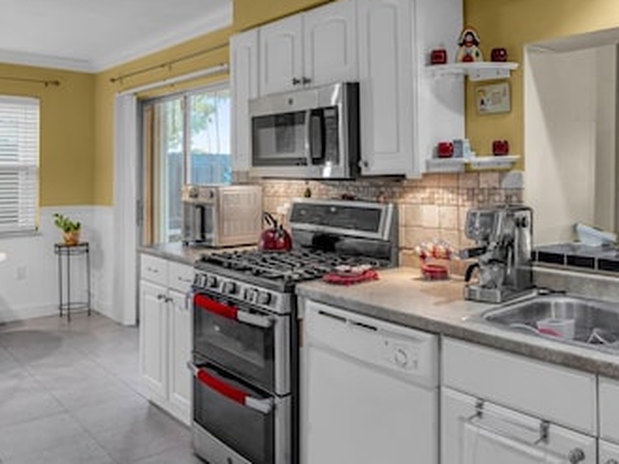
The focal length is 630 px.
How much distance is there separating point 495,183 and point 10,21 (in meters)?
3.83

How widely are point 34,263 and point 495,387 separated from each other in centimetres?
529

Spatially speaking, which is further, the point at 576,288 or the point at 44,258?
the point at 44,258

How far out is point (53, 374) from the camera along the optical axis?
178 inches

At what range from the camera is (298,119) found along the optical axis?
10.00 ft

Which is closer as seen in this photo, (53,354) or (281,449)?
(281,449)

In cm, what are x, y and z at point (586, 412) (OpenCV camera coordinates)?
(70, 45, 162)

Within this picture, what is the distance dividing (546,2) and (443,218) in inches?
40.3

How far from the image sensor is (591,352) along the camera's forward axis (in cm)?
163

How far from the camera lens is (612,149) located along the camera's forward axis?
9.22 feet

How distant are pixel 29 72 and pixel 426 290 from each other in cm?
496

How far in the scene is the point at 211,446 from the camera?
3047 millimetres

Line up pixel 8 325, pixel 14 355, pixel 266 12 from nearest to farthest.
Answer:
1. pixel 266 12
2. pixel 14 355
3. pixel 8 325

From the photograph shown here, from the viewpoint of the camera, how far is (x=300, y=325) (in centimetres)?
257

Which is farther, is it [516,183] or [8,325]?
[8,325]

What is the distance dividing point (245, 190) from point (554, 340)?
2299mm

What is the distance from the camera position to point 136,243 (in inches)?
237

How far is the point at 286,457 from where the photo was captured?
8.62 ft

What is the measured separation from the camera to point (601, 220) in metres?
2.83

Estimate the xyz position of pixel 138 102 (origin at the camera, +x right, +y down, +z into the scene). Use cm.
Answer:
(-158, -121, 576)

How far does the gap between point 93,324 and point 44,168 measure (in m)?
1.57

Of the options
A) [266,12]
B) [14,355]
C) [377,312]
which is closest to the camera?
[377,312]

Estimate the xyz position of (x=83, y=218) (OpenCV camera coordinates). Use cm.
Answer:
(-224, -15, 636)
